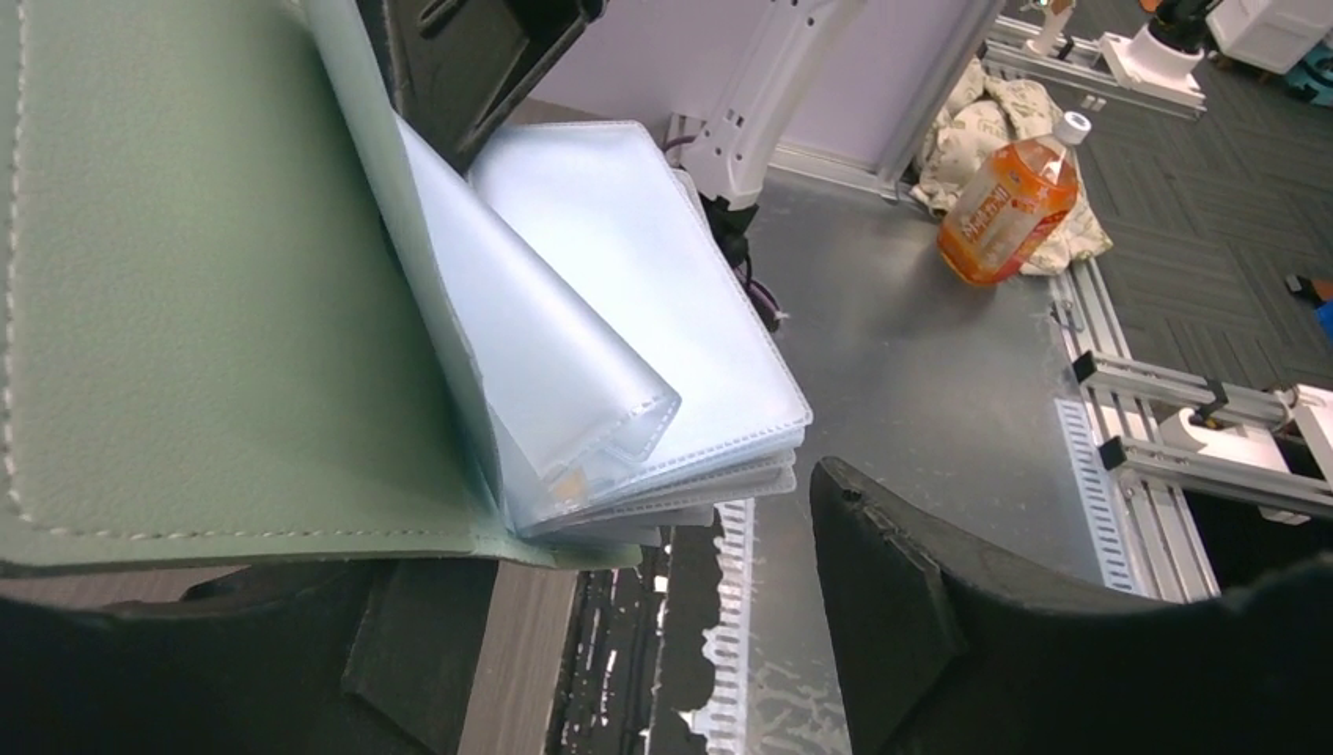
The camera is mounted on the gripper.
Query: Which way should the camera pan to bring the cover seen at [206, 315] to the middle of the frame: right or left?
Result: Left
Query: Gust hitting the orange bottle seen at [1006, 203] on its centre-facing side: would it move left or right in the photo?
Result: Right
